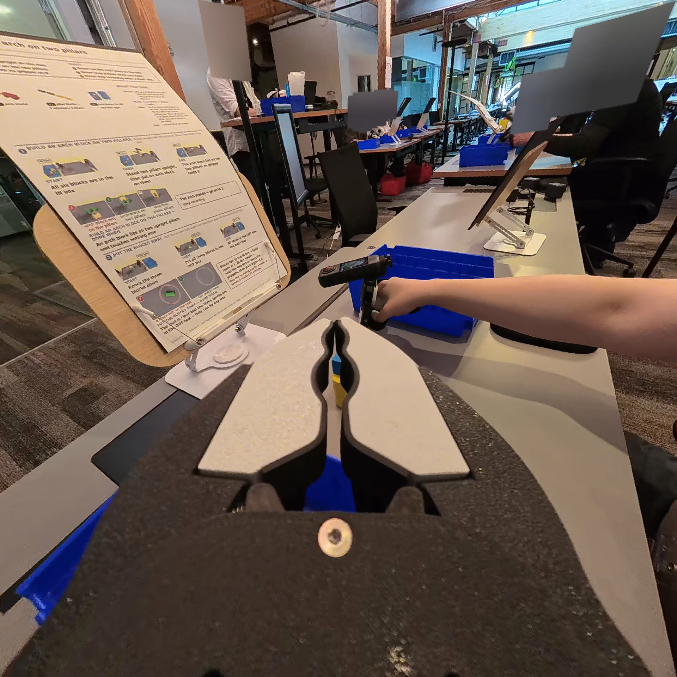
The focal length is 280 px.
1. When you look at this picture and think about how far things are from the camera, which would you say is nearer, pixel (502, 160) or pixel (526, 164)? Tell me briefly.
Pixel (502, 160) and pixel (526, 164) differ in depth, and the closer of them is pixel (526, 164).
2. Checking: how far is pixel (14, 230) from my camera right now? Round it. Tell me briefly.
Pixel (14, 230) is at a depth of 4.5 m.
3. I'm checking: pixel (467, 377) further than 0.28 m from the camera?
yes
4. What's the length of the vector from pixel (14, 230) to pixel (311, 226)? Round it. Tell me briefly.
Pixel (311, 226) lies at a distance from pixel (14, 230) of about 4.9 m.
